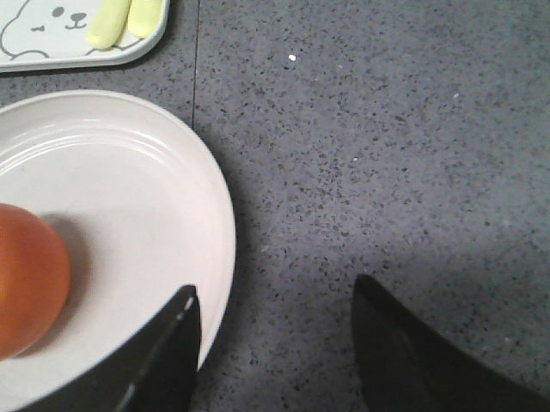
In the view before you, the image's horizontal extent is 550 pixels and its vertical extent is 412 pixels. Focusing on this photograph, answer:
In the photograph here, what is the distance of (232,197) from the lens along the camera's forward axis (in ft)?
0.76

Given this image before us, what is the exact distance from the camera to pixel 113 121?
245mm

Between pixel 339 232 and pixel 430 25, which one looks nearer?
pixel 339 232

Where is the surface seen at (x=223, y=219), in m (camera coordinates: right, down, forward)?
(-0.023, 0.011, 0.201)

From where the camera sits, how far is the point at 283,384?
0.619ft

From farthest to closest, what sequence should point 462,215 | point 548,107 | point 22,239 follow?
point 548,107 > point 462,215 > point 22,239

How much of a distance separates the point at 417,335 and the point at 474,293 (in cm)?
13.3

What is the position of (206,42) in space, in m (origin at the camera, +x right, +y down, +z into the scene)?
(-0.044, -0.103, 0.286)

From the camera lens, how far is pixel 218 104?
10.30 inches

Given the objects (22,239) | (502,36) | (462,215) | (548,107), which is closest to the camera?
(22,239)

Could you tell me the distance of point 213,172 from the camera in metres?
0.21

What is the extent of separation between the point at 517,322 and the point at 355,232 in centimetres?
8.1

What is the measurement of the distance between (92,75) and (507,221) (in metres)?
0.26

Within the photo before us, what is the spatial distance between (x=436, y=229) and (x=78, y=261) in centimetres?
18.4

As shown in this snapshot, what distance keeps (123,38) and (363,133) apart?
0.575 ft

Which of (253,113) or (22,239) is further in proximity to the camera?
(253,113)

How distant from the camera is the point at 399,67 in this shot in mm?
259

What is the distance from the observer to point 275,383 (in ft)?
0.62

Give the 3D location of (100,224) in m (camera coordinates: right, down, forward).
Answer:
(-0.093, 0.015, 0.231)

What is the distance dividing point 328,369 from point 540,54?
21.8cm

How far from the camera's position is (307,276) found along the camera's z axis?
0.683 ft

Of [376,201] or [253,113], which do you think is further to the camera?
[253,113]

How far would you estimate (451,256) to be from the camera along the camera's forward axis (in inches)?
8.07
